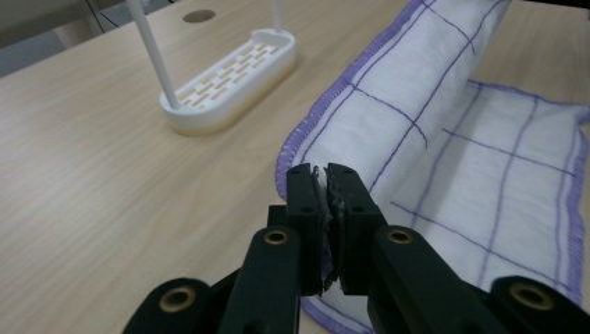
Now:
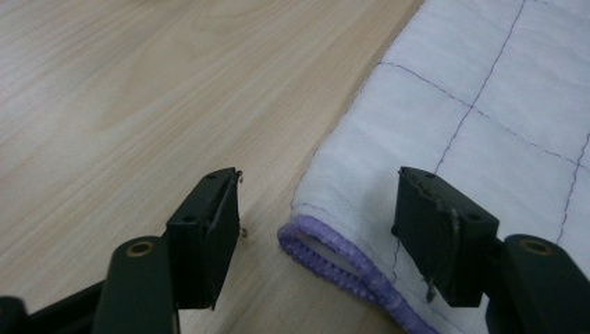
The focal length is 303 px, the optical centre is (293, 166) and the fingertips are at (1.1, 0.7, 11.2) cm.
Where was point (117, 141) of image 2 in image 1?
[190, 247]
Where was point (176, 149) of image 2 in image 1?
[231, 251]
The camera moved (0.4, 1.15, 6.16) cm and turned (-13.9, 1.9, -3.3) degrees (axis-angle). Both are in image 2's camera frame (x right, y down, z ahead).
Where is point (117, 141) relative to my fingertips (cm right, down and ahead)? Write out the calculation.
In image 1: (190, 247)
Lens distortion: small
Corrected for the turn = (190, 247) rotated by (13.9, -1.9, 3.3) degrees = (180, 166)
Shift in x = 180 - 117 = 63 px
Pixels from centre = 180 - 293 = -113 px
Depth = (focal length * move right - pixels from centre * move ahead) / shift = (303 * 0.4 - (-113) * 6.16) / 63 = (121.2 - (-696.08)) / 63 = 817.28 / 63 = 13.0 cm
Right of the camera = (x - centre x) * depth / focal length = (117 - 293) * 13.0 / 303 = -7.6 cm
Down from the camera = (y - centre y) * depth / focal length = (141 - 166) * 13.0 / 303 = -1.1 cm
Offset = (right, down, depth) - fingertips = (-7.6, -1.1, 13.0) - (1.1, 0.7, 11.2) = (-8.7, -1.8, 1.8) cm
If I closed now, would that point be between the fingertips? no
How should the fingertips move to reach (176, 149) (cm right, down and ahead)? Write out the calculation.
In image 1: (231, 251)
Lens distortion: small
Corrected for the turn = (231, 251) rotated by (13.9, -1.9, 3.3) degrees = (220, 172)
Shift in x = 220 - 176 = 44 px
Pixels from centre = 220 - 293 = -73 px
Depth = (focal length * move right - pixels from centre * move ahead) / shift = (303 * 0.4 - (-73) * 6.16) / 44 = (121.2 - (-449.68)) / 44 = 570.88 / 44 = 13.0 cm
Right of the camera = (x - centre x) * depth / focal length = (176 - 293) * 13.0 / 303 = -5.0 cm
Down from the camera = (y - centre y) * depth / focal length = (149 - 166) * 13.0 / 303 = -0.7 cm
Offset = (right, down, depth) - fingertips = (-5.0, -0.7, 13.0) - (1.1, 0.7, 11.2) = (-6.1, -1.4, 1.8) cm
If I closed now, would that point be between the fingertips? no
